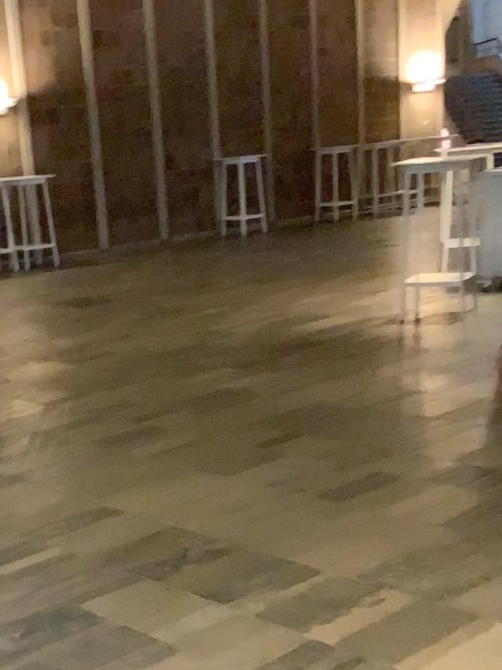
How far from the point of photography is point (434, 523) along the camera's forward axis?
4298 millimetres

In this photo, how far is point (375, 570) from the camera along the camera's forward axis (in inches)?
152

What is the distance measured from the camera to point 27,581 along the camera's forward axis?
387cm

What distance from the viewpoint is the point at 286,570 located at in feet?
12.8
